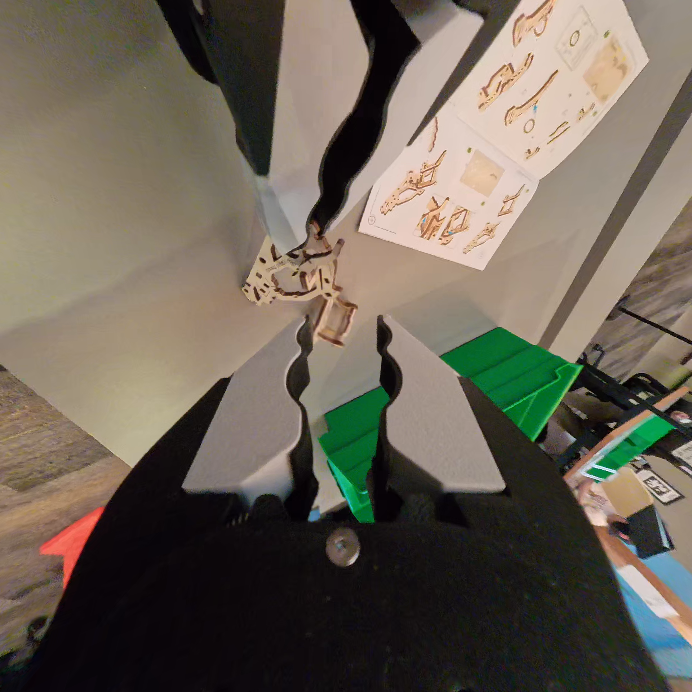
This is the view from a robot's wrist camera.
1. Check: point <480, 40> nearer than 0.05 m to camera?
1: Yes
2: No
2: No
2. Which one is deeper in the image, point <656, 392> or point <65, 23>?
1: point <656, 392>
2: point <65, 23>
1: point <656, 392>
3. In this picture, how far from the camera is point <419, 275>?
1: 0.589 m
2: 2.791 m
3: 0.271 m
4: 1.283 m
3: 0.271 m
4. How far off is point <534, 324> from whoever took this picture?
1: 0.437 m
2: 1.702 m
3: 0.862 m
1: 0.437 m
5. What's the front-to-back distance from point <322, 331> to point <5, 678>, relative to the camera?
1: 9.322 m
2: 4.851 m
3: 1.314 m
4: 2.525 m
3: 1.314 m
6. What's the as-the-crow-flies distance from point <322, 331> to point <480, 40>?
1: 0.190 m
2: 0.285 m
1: 0.190 m
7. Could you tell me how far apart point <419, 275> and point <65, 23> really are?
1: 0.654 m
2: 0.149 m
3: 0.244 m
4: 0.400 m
3: 0.244 m
